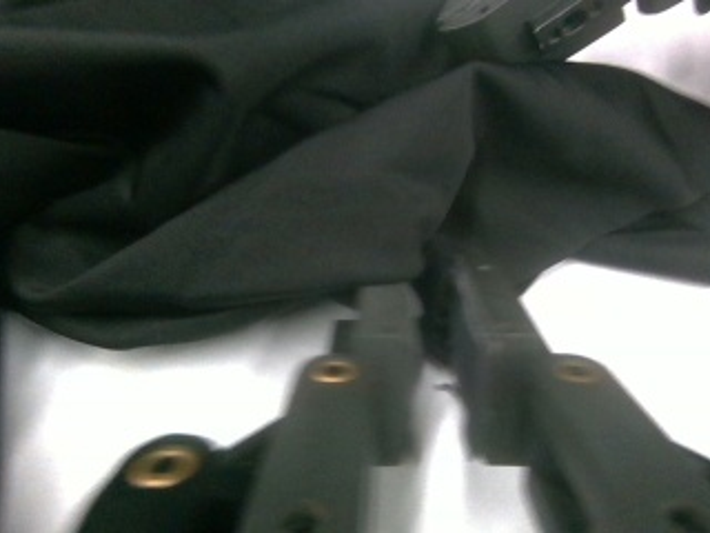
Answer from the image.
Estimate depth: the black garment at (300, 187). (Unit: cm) 9.3 cm
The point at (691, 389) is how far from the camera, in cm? 10.9 cm
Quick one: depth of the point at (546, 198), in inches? 4.4 in
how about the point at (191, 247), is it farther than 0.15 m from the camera No
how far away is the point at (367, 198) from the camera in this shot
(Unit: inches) 3.7 in
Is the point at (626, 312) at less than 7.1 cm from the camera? No
